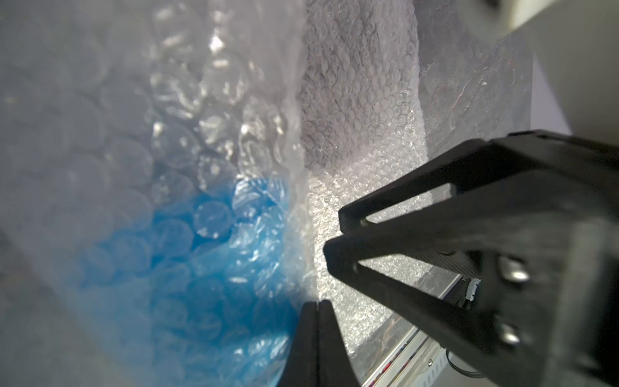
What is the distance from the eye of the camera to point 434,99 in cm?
23.7

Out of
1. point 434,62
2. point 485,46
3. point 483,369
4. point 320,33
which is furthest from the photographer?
point 485,46

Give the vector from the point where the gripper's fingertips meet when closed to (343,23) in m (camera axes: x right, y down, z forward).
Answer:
(0.024, -0.169, 0.069)

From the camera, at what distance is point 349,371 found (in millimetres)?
60

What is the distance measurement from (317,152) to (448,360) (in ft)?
1.306

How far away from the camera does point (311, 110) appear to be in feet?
0.530

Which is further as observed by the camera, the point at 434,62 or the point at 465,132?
the point at 465,132

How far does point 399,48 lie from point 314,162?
13.2 centimetres

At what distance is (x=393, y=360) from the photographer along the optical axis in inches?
10.55

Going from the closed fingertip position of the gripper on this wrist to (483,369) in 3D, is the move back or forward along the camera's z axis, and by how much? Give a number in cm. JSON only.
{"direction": "back", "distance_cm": 2.1}

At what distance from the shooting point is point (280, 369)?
11.1 cm

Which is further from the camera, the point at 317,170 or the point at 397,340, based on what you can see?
the point at 397,340

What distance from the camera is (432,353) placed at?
0.317 metres

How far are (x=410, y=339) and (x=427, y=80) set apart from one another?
11.53 inches

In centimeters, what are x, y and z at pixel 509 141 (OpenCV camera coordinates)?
(7.6, -1.8, 8.4)

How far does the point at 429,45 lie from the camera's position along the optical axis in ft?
0.722

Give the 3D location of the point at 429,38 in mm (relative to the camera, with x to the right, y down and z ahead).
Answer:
(119, -145, 219)

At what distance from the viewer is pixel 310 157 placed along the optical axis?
6.54 inches

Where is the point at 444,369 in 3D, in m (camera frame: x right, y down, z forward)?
(0.213, 0.268, 0.347)

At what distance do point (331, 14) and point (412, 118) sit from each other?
0.119 m

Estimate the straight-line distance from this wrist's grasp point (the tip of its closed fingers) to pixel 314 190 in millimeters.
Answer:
92

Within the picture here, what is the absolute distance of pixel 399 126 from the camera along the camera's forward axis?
0.697ft

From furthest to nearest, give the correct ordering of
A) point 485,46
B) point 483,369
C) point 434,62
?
point 485,46 > point 434,62 > point 483,369

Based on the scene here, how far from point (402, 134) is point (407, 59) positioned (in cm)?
6.5

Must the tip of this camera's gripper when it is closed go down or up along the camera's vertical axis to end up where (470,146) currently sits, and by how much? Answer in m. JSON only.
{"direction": "up", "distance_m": 0.067}

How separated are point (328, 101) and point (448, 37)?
177 millimetres

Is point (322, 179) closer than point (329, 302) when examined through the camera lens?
No
